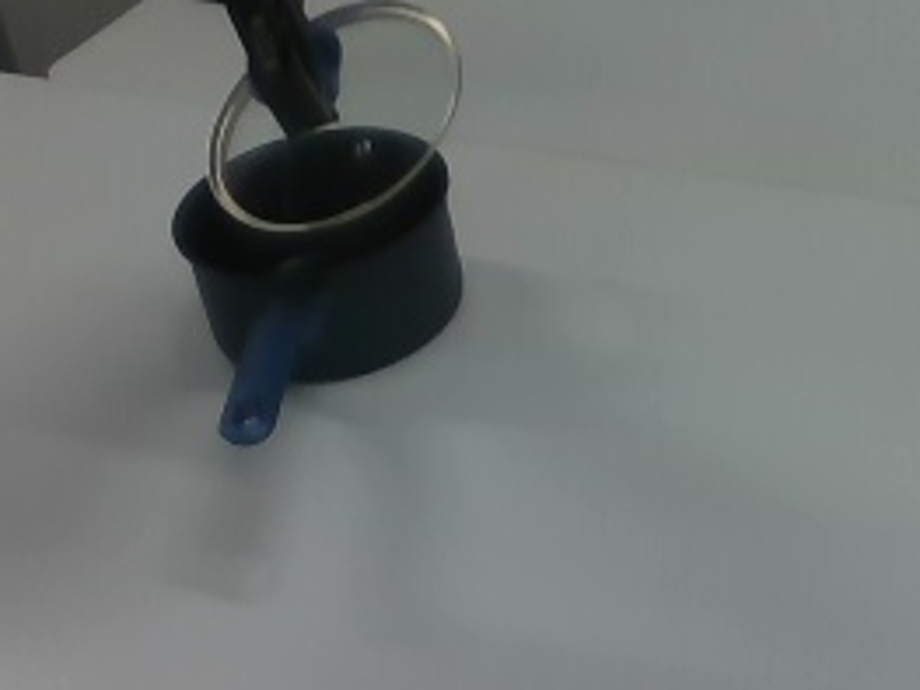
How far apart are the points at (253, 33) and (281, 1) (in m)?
0.032
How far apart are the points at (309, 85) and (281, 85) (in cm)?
1.6
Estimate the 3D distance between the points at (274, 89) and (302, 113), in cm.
5.6
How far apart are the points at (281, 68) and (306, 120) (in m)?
0.078
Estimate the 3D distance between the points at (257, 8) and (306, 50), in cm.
4.8
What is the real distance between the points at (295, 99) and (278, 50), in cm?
5.0
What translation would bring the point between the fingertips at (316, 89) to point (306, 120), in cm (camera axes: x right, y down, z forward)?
0.1, 2.2, -3.9
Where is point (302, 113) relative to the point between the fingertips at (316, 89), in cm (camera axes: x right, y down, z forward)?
0.0, 1.8, -4.4
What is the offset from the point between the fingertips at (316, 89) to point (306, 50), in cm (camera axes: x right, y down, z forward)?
0.7, -1.5, -7.1
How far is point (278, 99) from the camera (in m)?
1.180
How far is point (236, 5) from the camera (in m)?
1.151
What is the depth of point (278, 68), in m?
1.154
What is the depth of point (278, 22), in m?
1.166
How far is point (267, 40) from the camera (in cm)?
115.5
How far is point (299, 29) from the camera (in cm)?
119.1
